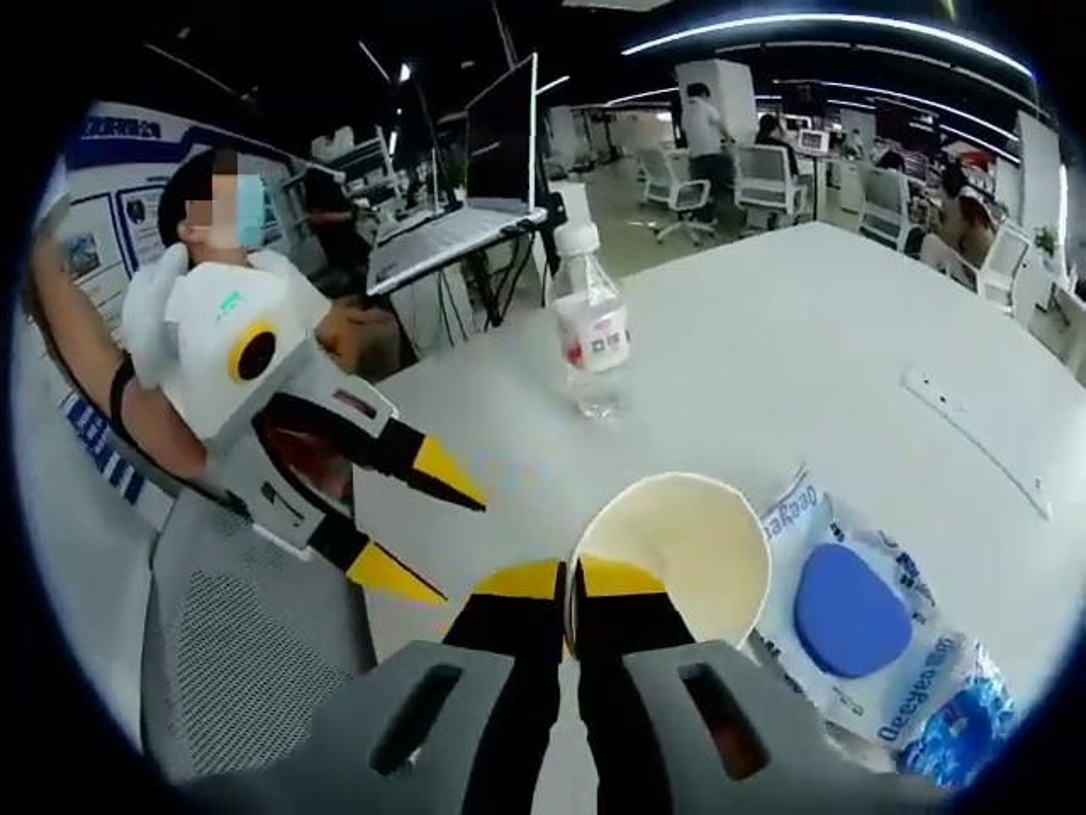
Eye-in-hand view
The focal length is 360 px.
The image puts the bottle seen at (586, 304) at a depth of 0.253 m.
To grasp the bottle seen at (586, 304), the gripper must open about 0.052 m.
